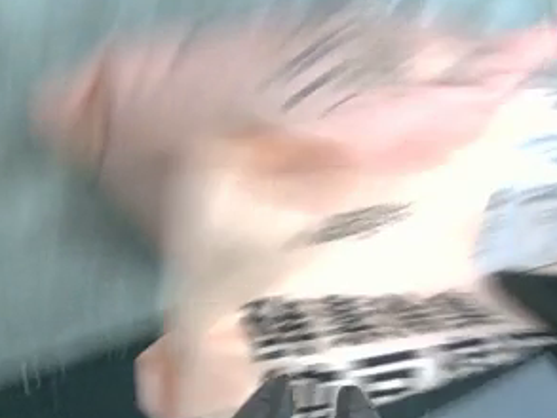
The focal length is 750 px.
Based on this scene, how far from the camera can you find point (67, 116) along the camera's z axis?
12.05 inches

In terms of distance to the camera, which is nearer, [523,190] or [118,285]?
[523,190]

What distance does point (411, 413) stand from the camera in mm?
444

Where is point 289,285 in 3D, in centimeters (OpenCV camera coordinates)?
(0.4, 2.4, 23.4)

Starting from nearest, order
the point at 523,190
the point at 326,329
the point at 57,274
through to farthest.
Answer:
the point at 326,329, the point at 523,190, the point at 57,274

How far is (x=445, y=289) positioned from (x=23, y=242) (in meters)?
0.167

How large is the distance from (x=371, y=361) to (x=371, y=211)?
49mm

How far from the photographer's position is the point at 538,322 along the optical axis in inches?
10.83

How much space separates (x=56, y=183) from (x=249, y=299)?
120 mm

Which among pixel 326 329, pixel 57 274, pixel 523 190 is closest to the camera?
pixel 326 329

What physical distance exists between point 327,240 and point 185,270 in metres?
0.045

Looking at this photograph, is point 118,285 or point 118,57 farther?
point 118,285

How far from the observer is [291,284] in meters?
0.234

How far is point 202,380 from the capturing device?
0.218 metres

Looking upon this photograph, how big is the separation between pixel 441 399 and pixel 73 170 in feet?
0.898

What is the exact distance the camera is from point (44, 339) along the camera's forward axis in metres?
0.316

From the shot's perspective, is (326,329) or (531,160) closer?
(326,329)

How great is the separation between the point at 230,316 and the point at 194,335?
13mm

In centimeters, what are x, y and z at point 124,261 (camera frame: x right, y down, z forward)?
(-6.6, 2.3, 33.1)

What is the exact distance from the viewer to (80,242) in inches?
12.55

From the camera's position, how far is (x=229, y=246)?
22.7cm

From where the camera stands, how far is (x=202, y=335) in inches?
8.64

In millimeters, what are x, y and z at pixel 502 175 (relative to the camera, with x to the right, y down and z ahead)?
(86, -13, 283)
